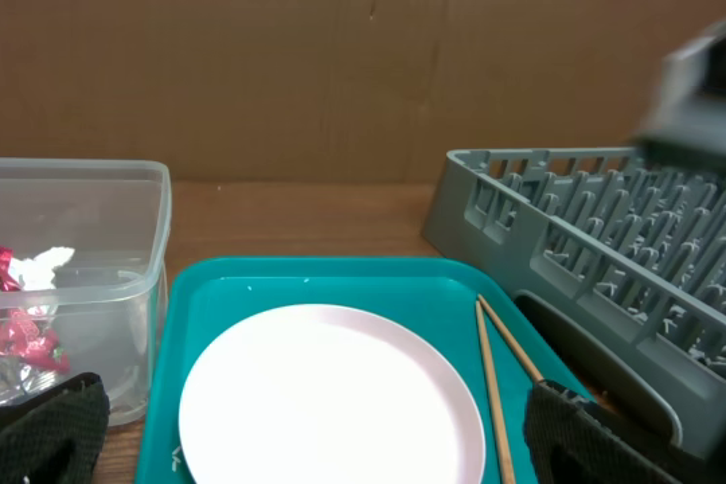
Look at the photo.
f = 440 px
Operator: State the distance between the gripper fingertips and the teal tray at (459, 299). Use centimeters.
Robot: approx 35.1 cm
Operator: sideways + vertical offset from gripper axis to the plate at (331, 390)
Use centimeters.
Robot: 0.9 cm right, 15.1 cm down.
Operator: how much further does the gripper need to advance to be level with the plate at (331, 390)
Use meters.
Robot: 0.154 m forward.
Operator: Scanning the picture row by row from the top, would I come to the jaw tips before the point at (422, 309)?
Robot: No.
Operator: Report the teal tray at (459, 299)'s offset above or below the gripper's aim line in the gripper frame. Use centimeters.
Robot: 16.0 cm down.
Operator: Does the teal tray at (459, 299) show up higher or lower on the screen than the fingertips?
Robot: Higher.
